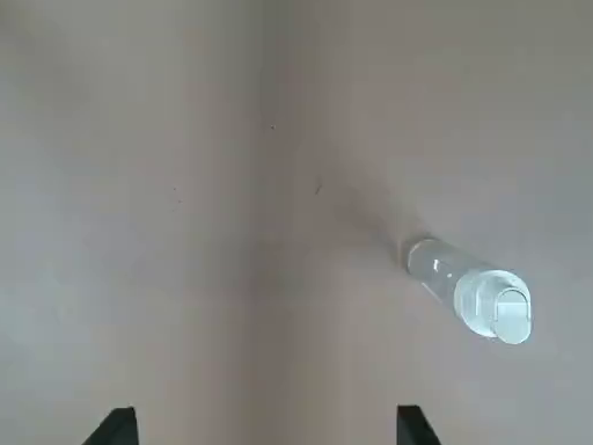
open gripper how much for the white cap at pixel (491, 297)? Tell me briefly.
The white cap at pixel (491, 297): about 6.4 centimeters.
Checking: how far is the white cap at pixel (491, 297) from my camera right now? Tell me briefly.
Approximately 36.7 centimeters.
